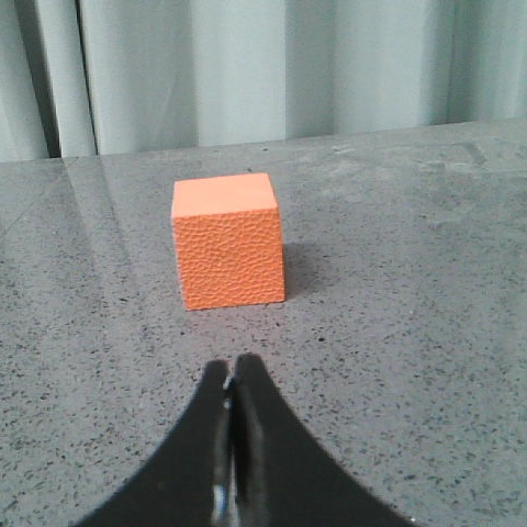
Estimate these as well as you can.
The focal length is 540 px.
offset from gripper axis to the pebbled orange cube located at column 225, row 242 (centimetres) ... 0.7 left, 2.9 down
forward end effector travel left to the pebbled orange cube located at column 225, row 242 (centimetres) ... 18.1
